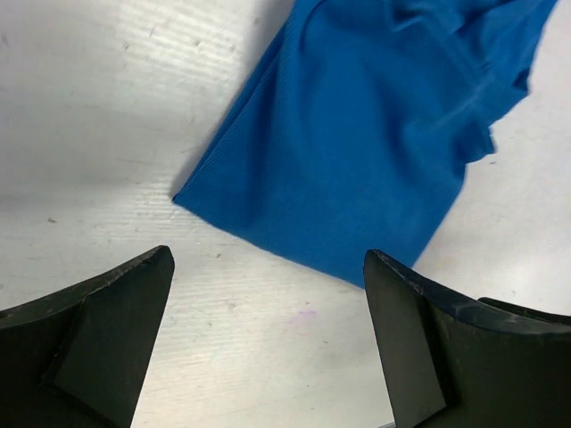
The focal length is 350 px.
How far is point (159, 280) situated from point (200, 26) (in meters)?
0.123

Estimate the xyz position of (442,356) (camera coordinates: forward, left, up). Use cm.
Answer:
(7.8, -3.6, -3.1)

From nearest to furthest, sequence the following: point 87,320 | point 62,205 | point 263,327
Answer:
point 87,320 → point 62,205 → point 263,327

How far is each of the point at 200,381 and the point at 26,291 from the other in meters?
0.140

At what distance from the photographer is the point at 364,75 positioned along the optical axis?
207mm

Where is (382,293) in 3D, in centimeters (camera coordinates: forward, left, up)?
(12.2, -3.6, -2.7)

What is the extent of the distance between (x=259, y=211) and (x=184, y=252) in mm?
52

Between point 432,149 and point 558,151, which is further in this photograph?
point 558,151

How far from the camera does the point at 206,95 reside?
0.184 metres

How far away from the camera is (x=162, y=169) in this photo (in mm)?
189

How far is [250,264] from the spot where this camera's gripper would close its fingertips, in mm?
95

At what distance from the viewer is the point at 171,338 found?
0.237 meters

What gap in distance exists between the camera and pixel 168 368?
0.806 ft

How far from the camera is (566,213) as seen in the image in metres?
0.435

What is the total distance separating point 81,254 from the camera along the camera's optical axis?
0.187 metres

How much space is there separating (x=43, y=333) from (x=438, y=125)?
0.242 metres

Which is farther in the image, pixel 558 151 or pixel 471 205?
pixel 558 151

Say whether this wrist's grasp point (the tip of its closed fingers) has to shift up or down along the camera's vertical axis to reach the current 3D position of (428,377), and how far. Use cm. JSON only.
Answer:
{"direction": "down", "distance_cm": 2.2}

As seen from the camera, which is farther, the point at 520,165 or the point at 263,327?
the point at 520,165

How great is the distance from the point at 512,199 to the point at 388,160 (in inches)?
8.39

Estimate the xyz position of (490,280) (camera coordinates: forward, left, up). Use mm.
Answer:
(414, -252, -75)

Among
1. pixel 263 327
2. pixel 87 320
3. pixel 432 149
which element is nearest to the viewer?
pixel 87 320

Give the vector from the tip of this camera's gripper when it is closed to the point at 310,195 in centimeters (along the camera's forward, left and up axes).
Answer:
(6.9, -2.5, 3.0)

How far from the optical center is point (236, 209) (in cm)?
21.1

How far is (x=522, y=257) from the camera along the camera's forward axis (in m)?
0.428

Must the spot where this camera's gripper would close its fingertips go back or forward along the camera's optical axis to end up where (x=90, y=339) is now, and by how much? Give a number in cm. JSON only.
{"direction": "back", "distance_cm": 6.1}

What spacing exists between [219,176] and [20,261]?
4.29 inches
